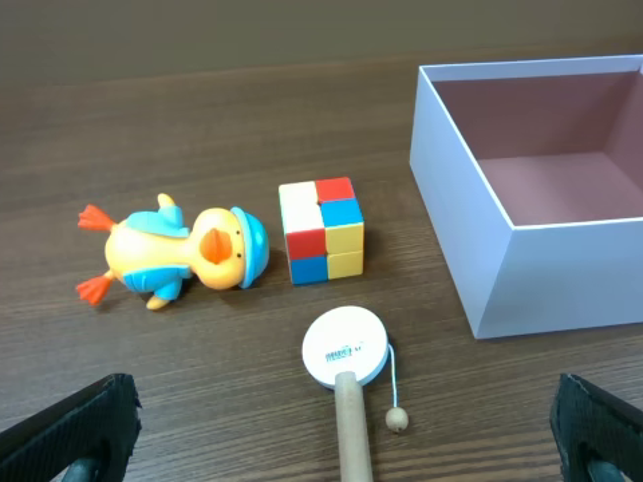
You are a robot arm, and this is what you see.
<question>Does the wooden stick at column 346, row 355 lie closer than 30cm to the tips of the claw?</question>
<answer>yes</answer>
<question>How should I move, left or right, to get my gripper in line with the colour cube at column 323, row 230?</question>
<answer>left</answer>
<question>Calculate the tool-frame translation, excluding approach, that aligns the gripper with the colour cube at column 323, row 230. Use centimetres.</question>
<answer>left by 1.4, then down by 4.0</answer>
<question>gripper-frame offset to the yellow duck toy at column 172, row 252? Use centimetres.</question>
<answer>left by 10.7, then down by 5.2, then forward by 16.8</answer>
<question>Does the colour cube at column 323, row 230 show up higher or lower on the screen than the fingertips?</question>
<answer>higher</answer>
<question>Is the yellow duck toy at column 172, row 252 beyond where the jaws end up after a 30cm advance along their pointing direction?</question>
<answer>no</answer>
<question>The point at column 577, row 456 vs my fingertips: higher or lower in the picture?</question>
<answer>lower</answer>
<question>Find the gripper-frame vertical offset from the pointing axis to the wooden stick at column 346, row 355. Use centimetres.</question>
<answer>down by 9.2</answer>
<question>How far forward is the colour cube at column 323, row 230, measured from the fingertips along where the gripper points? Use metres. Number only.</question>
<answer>0.173</answer>
